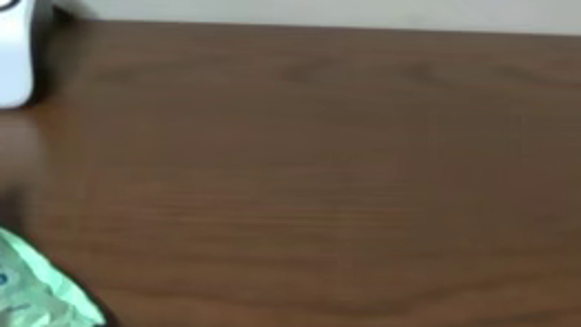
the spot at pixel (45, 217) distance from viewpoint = 377mm
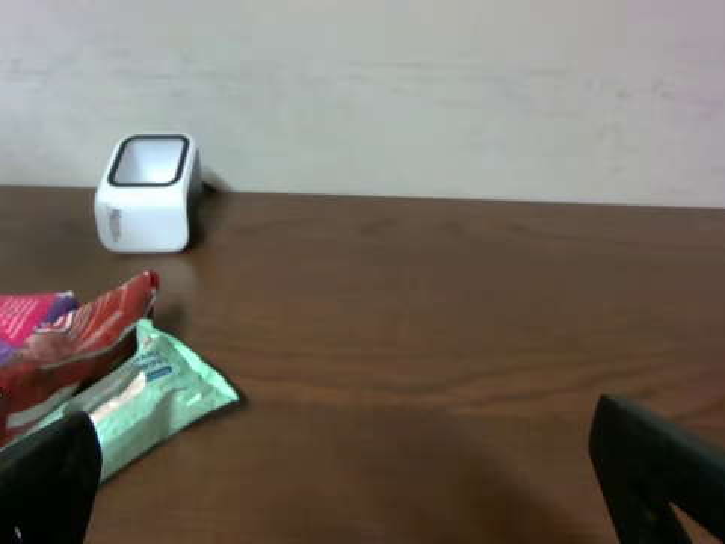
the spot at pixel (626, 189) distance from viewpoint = 605mm
